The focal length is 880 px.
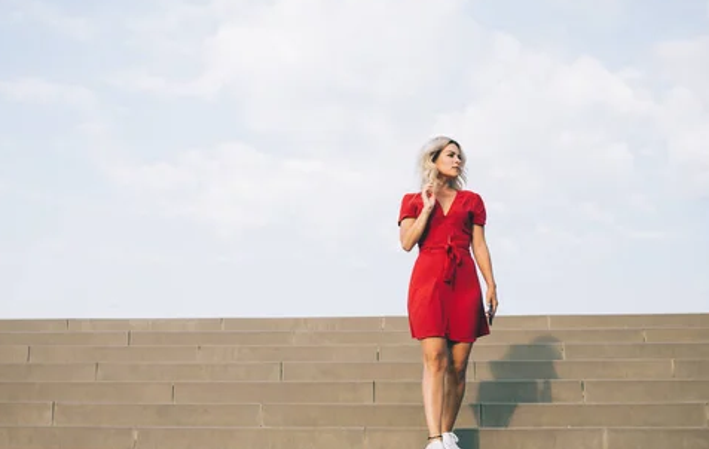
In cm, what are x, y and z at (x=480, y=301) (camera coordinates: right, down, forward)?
(70, 43, 490)

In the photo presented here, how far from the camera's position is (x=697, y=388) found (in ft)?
20.9

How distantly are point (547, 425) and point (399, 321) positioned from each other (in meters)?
2.87

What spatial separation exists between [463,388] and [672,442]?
1487 mm

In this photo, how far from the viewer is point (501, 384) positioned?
6.45m

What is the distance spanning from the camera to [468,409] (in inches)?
236

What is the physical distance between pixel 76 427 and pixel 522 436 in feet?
9.64

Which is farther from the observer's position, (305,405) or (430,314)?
(305,405)

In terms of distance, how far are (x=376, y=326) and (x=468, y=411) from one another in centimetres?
272

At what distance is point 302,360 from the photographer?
7763 mm

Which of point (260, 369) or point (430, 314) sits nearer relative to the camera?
point (430, 314)

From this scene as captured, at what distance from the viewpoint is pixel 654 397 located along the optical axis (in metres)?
6.35

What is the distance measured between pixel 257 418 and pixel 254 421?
3 cm

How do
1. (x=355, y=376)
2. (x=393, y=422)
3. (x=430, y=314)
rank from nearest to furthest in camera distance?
(x=430, y=314), (x=393, y=422), (x=355, y=376)

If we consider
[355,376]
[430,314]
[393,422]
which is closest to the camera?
[430,314]

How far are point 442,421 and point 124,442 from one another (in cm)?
223

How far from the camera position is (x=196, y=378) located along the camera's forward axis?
717 centimetres

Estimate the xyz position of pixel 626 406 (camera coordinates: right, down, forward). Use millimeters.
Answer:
(1809, 1212, 5877)

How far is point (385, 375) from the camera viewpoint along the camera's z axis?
22.9ft

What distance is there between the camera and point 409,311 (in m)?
4.85

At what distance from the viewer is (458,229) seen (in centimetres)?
493

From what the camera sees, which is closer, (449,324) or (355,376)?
(449,324)

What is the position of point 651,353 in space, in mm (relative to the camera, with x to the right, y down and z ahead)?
(2475, 1072, 7368)
